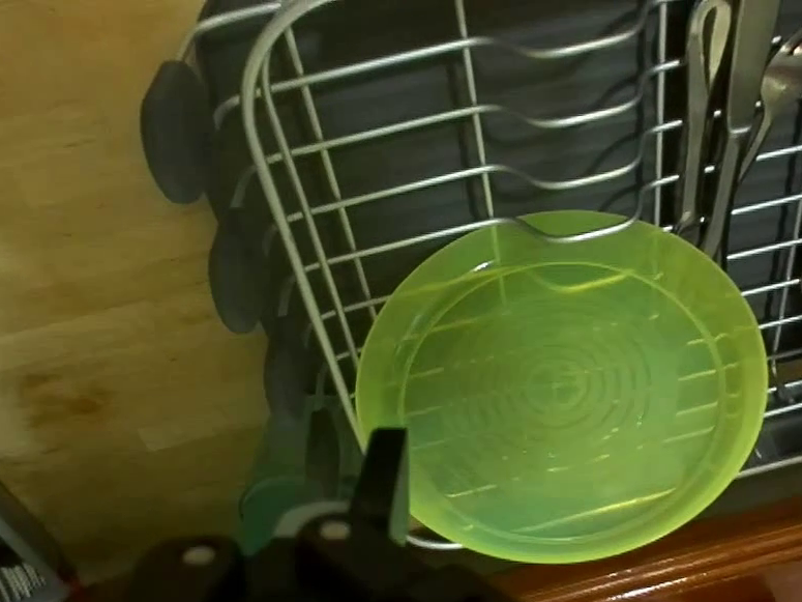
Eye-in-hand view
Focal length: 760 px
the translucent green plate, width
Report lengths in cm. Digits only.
18.6
